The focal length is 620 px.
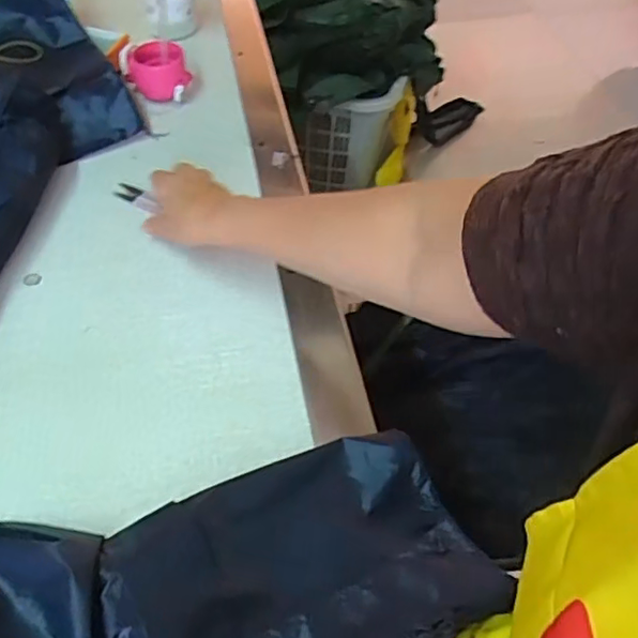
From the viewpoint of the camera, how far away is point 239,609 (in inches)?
15.02

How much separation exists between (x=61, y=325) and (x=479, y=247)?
0.39 metres

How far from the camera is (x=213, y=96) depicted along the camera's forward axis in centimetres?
74.5

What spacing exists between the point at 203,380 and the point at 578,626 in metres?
0.35

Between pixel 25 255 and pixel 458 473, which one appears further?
pixel 458 473

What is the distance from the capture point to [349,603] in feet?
1.29

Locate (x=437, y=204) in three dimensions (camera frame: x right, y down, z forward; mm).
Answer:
(67, -66, 368)

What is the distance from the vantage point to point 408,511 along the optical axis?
46.4cm

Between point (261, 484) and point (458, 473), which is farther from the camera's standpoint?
point (458, 473)

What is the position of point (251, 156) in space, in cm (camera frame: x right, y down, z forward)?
(-7.9, -18.5, 69.2)

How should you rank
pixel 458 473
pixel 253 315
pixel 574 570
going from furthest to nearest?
pixel 458 473, pixel 253 315, pixel 574 570

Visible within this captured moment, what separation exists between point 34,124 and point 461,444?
0.92m

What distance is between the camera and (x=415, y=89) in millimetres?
1600

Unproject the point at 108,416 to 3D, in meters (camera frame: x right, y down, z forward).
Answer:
(-0.173, 0.081, 0.491)

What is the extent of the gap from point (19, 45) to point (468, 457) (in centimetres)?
101.2

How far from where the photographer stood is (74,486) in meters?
0.45

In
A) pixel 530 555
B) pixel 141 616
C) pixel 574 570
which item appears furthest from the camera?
pixel 141 616

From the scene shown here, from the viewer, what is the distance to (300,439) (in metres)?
0.49

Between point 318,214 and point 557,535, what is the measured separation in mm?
248

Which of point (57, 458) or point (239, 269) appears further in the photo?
point (239, 269)

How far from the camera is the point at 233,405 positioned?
19.94 inches

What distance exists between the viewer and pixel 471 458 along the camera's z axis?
3.957 feet

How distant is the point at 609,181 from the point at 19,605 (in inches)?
15.38
